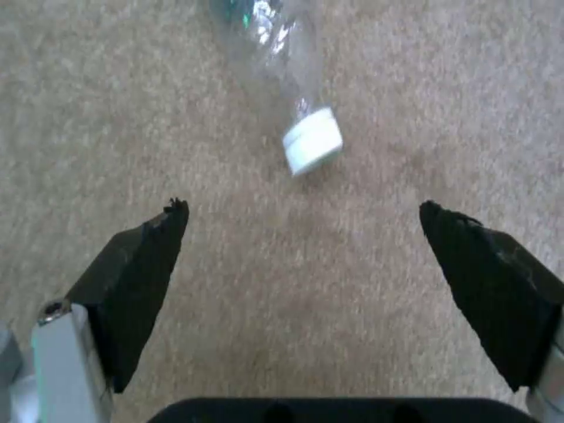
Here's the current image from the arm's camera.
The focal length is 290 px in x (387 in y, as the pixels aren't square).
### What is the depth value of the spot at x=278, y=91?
The camera is 17.7 cm from the spot at x=278, y=91.

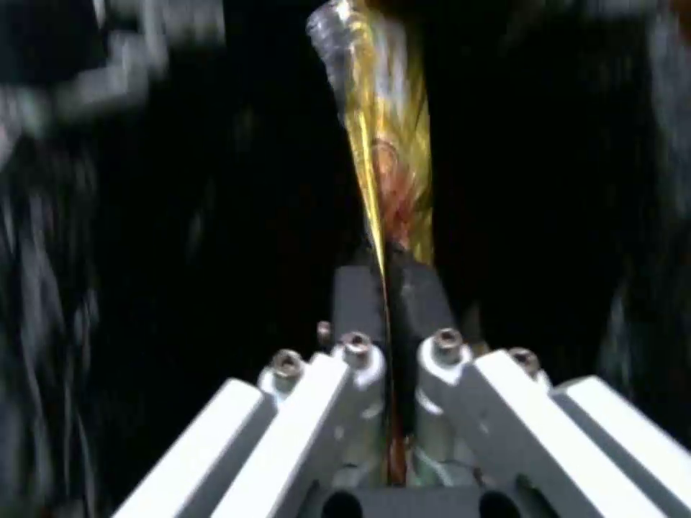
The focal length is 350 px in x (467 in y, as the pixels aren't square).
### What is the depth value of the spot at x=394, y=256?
The camera is 12.3 cm from the spot at x=394, y=256.

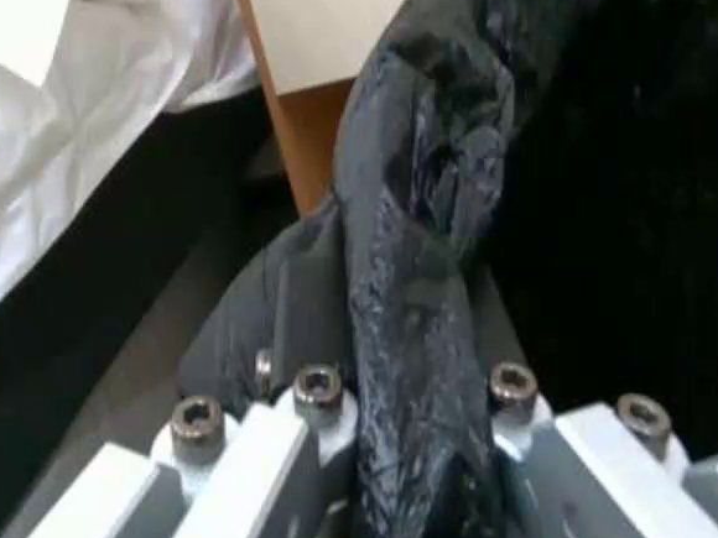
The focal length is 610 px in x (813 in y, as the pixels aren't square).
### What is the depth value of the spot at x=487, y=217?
The camera is 12.4 cm from the spot at x=487, y=217.

